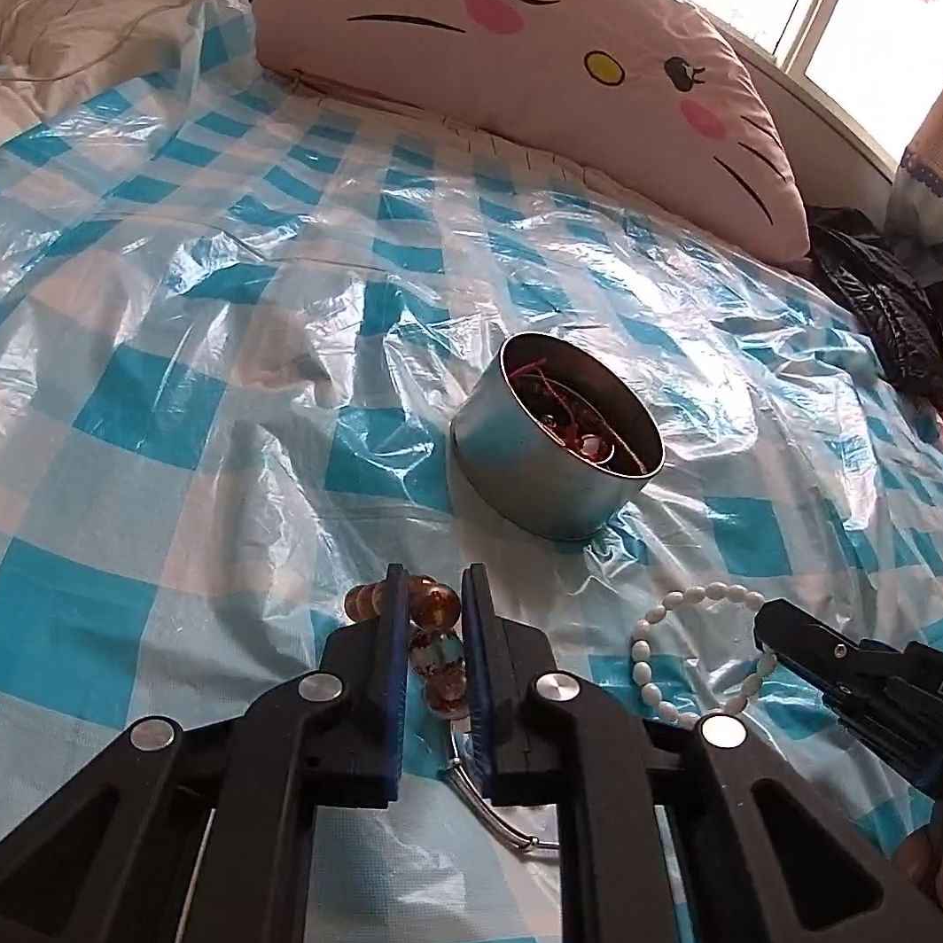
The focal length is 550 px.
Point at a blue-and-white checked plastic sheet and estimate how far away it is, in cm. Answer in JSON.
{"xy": [76, 417], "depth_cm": 19.0}
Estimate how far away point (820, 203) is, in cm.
97.2
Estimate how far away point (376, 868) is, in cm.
10.3
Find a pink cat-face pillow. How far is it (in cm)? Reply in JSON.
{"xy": [520, 62], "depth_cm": 69.3}
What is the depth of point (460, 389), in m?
0.295
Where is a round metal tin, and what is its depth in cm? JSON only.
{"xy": [551, 453], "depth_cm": 22.4}
